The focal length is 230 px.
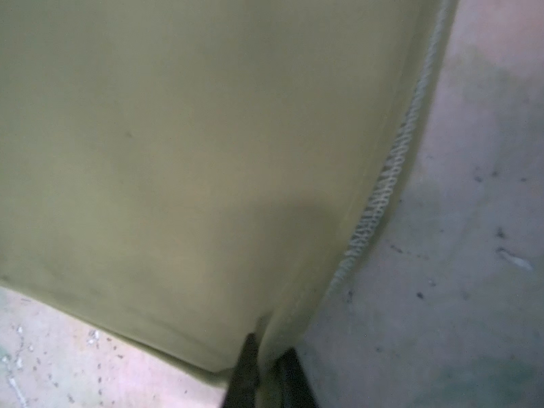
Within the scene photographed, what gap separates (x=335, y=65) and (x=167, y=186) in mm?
81

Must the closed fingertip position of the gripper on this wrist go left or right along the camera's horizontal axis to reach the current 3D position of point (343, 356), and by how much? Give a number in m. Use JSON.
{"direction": "right", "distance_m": 0.032}

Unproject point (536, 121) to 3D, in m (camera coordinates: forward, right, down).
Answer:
(0.084, 0.092, -0.027)

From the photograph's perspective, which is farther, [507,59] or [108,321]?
[108,321]

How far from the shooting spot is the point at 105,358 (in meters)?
0.108

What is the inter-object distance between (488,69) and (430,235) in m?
0.059

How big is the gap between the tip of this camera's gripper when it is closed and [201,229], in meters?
0.051

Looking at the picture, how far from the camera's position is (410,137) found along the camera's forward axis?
0.089m

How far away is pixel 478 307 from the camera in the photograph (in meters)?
0.085

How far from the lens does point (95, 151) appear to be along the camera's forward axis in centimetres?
10.1

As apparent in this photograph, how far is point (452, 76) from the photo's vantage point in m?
0.088

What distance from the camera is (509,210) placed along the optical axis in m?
0.085

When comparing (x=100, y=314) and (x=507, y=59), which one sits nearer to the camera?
(x=507, y=59)

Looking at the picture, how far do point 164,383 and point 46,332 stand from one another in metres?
0.070

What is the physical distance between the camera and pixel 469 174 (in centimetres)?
8.7

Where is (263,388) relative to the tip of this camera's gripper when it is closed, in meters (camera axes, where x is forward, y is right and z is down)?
(-0.027, 0.001, -0.004)

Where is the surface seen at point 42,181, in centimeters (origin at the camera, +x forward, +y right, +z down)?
(10.6, -10.9, -1.0)

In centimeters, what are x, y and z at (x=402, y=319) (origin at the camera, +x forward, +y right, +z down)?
(8.9, 5.0, 4.2)

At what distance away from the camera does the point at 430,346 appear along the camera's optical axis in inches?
3.43

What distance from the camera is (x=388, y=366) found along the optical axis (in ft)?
0.291

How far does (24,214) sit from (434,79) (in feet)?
0.615

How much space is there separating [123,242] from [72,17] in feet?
0.317

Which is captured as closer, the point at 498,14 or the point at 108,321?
the point at 498,14

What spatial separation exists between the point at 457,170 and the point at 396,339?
0.209 ft

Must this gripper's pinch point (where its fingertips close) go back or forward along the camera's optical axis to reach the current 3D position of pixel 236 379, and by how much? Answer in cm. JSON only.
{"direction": "back", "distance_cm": 2.9}
